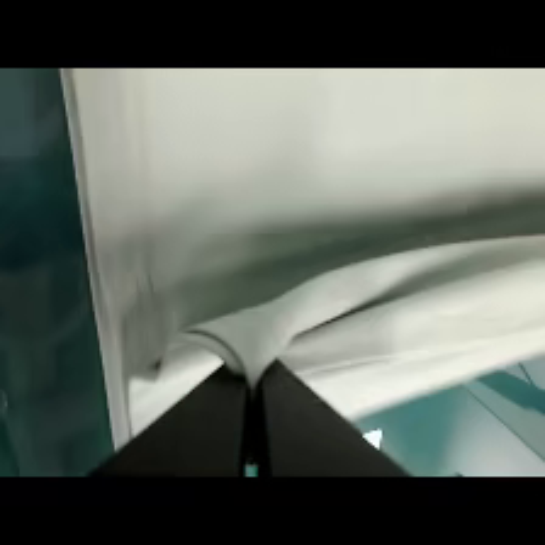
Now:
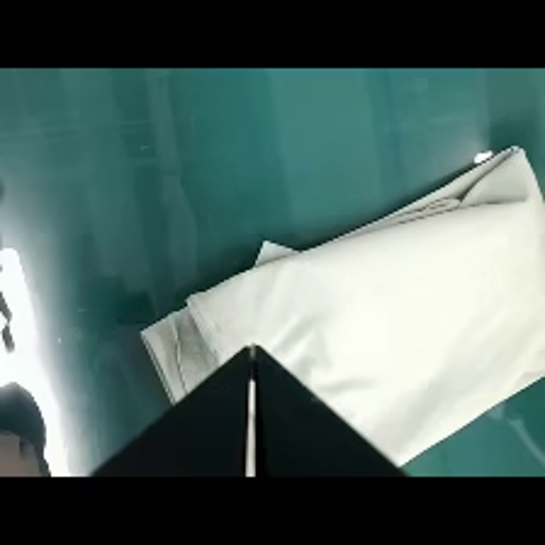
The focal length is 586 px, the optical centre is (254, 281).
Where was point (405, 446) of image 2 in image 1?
[468, 299]
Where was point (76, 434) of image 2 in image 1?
out of view
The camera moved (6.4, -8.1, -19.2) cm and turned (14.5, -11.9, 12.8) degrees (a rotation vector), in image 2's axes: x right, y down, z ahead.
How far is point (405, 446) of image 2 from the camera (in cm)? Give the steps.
Match in image 1: (468, 299)
Lens distortion: small
Without the rotation = (468, 299) rotated by (-14.5, 11.9, -12.8) degrees = (645, 391)
Shift in x = 645 - 405 = 240 px
Pixels from centre = 645 - 254 = 391 px
Depth = (focal length · move right - pixels from centre · move ahead) / shift = (586 · 6.4 - 391 · (-19.2)) / 240 = (3750.4 - (-7507.2)) / 240 = 11257.6 / 240 = 46.9 cm
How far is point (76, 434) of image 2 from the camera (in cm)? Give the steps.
Match in image 1: out of view, so can't triangulate
Depth ≈ 41.3 cm
